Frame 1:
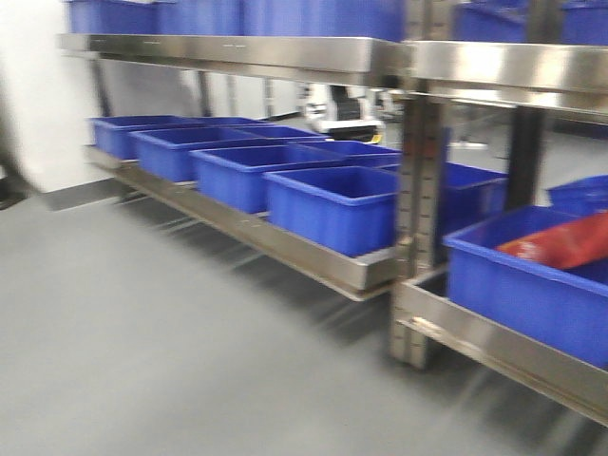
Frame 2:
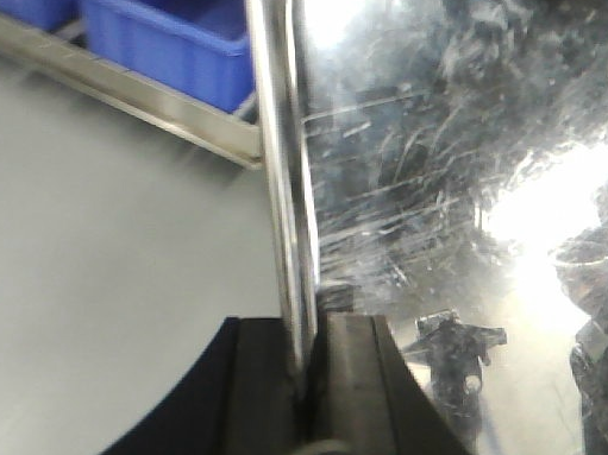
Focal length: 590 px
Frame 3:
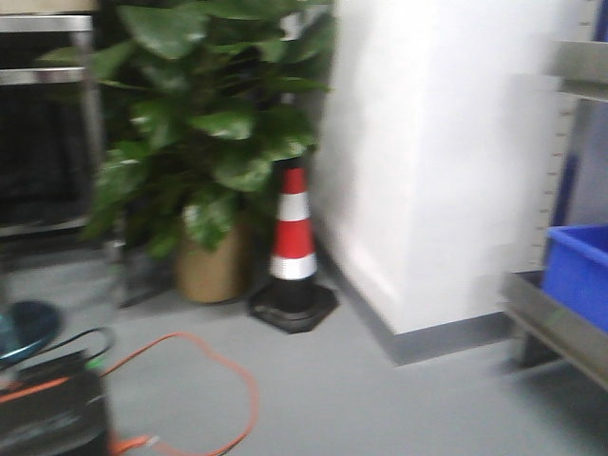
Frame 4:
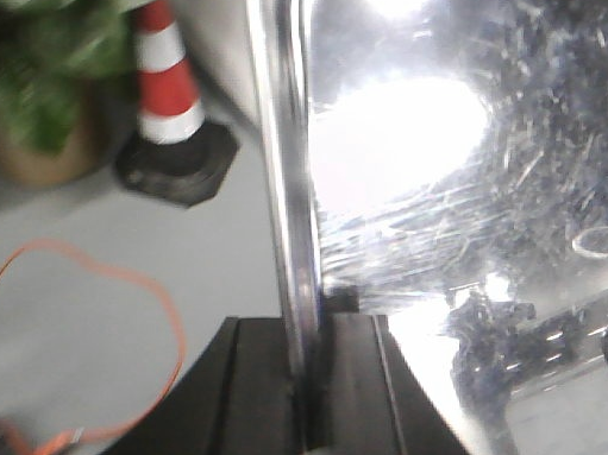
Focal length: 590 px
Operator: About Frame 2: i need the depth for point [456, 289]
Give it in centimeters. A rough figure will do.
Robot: 16
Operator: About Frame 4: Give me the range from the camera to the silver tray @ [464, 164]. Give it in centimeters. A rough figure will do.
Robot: 17
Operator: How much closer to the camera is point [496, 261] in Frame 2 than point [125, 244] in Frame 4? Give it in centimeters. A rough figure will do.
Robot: 93
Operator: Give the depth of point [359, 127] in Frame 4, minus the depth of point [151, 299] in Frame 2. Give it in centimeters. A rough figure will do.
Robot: -111
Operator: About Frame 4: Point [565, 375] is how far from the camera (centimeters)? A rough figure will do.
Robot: 19
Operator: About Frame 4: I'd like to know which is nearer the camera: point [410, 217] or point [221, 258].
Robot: point [410, 217]
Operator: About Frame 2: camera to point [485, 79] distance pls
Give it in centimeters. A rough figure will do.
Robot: 15
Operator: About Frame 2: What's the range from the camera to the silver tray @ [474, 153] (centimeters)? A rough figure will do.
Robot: 16
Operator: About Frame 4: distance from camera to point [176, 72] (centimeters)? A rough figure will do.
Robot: 111
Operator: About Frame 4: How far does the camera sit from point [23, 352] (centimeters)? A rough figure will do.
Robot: 101
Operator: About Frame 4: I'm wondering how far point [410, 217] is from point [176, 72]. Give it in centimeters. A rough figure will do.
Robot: 103
